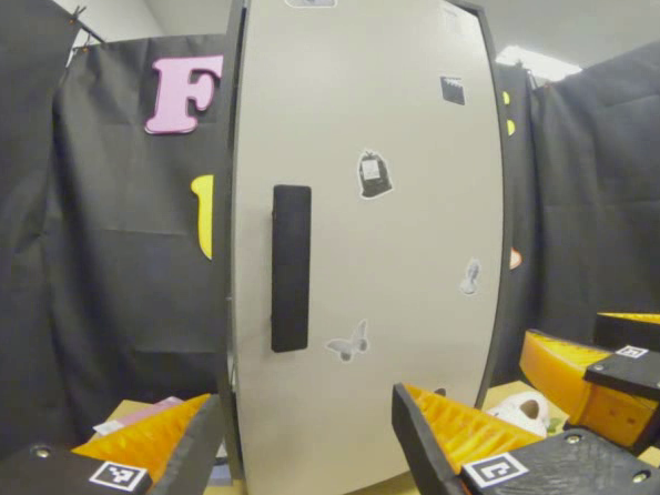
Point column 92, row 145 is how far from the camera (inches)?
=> Looks like 36.2 inches.
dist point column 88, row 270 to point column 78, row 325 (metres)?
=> I get 0.219 metres.
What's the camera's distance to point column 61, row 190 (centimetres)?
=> Around 90.2 centimetres.
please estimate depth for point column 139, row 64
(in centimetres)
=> I'd estimate 95.1 centimetres.
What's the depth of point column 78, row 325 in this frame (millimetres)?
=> Looks like 915 millimetres.
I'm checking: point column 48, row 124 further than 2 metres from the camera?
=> No.
